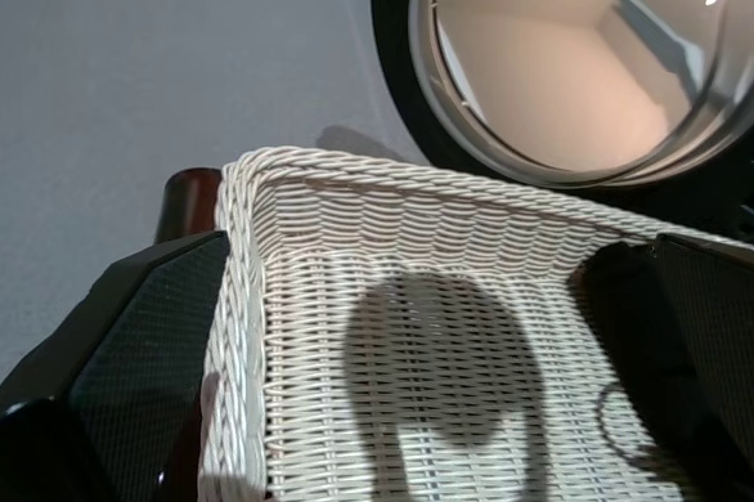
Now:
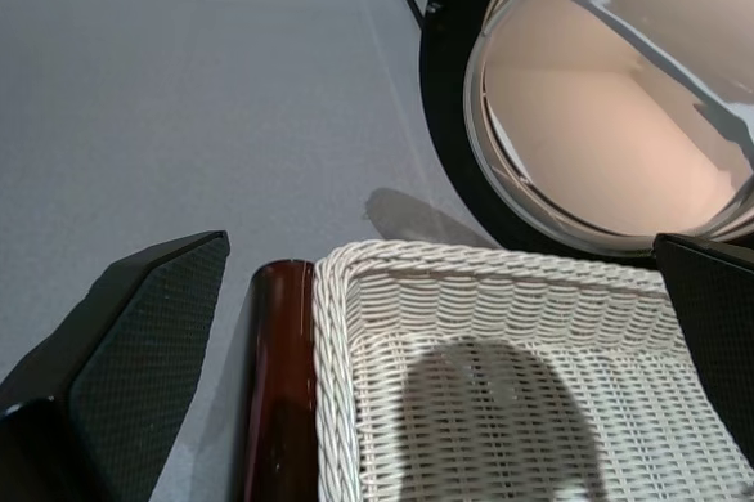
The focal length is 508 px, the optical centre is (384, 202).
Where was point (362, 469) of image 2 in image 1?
[267, 379]
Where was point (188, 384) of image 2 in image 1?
on the gripper
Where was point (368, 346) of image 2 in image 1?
[285, 261]
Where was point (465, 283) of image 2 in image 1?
[389, 199]
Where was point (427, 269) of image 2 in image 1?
[347, 181]
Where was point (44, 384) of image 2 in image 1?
on the gripper
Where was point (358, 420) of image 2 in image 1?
[267, 331]
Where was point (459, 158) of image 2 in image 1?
[406, 86]
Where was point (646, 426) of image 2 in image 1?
[564, 350]
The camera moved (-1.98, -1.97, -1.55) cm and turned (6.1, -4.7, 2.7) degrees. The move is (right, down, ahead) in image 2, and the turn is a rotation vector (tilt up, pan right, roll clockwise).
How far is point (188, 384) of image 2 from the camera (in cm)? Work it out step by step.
In image 1: it moves with the camera, so can't triangulate
Depth ≈ 9.0 cm
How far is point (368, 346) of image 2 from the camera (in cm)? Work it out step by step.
In image 1: (285, 261)
Lens distortion: small
Corrected for the turn = (285, 261) rotated by (-6.1, 4.7, -2.7) degrees = (330, 319)
Disparity in x = 330 - 368 = -38 px
Pixels from centre = 330 - 384 = -54 px
Depth = (focal length × move right - pixels from centre × move ahead) / disparity = (508 × (-1.98) - (-54) × (-1.55)) / (-38) = (-1005.84 - 83.7) / (-38) = -1089.54 / (-38) = 28.7 cm
